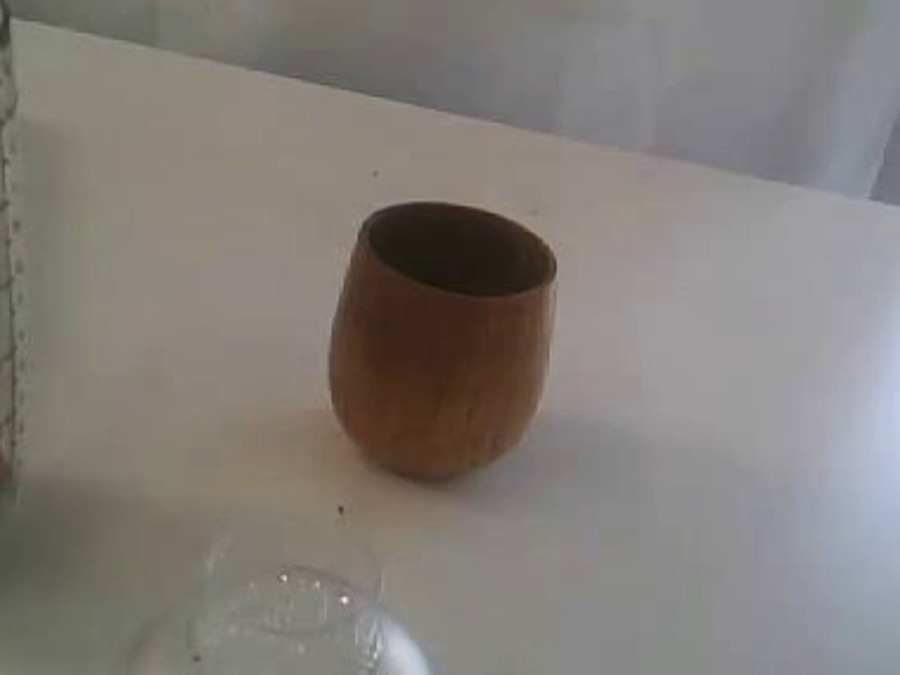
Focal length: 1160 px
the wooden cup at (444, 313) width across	0.07 m.
